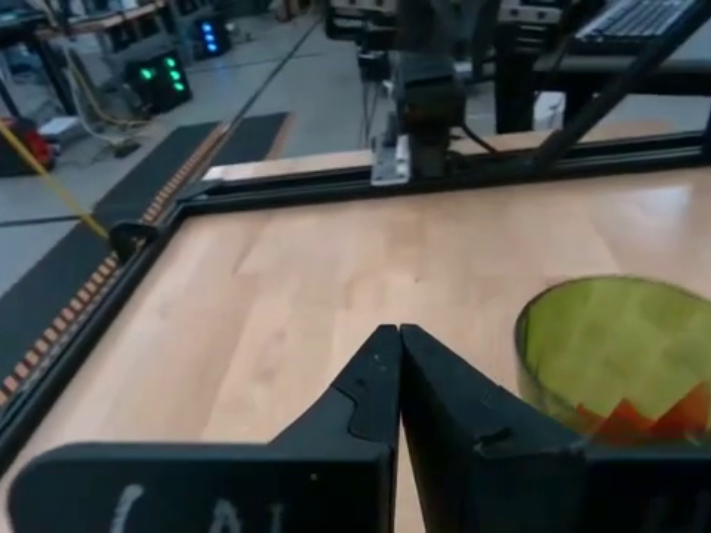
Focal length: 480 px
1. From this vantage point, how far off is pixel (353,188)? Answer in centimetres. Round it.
66
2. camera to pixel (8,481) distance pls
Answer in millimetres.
374
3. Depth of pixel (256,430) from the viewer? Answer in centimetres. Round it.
38
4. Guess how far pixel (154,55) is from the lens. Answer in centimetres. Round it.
416
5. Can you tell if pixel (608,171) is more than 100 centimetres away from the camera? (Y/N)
N
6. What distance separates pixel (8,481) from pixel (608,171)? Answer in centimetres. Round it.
71
